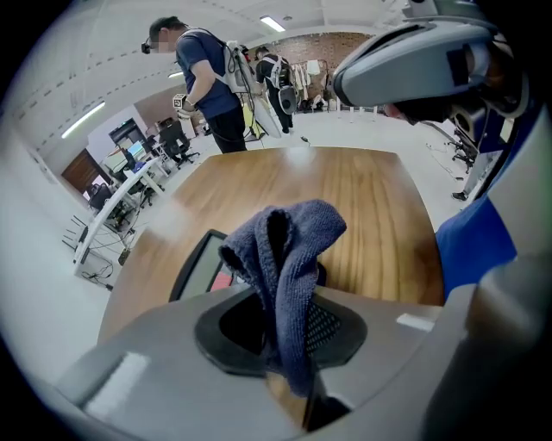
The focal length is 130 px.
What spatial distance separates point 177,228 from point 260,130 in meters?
3.033

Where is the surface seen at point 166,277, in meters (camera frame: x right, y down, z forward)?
(-0.189, 0.105, 0.173)

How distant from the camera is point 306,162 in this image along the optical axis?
270 mm

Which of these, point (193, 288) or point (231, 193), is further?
point (231, 193)

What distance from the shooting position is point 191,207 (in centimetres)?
27.0

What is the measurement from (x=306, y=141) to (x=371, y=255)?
2.451m

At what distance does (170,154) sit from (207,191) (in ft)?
12.034

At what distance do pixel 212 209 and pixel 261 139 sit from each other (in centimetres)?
290.5

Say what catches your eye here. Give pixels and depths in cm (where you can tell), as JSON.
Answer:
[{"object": "dark blue cloth", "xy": [290, 249]}, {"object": "calculator", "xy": [201, 269], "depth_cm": 12.8}]

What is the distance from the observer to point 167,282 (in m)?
0.166

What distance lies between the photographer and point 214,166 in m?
0.375

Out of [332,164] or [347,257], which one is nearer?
[347,257]

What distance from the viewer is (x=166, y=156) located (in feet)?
9.294

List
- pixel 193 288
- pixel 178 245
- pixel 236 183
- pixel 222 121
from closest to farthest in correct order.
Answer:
pixel 193 288 → pixel 178 245 → pixel 236 183 → pixel 222 121

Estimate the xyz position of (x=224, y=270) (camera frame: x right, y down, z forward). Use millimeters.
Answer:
(-53, 54, 123)

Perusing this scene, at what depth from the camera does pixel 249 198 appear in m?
0.238

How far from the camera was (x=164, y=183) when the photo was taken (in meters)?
2.512

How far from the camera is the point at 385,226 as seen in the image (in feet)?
0.481
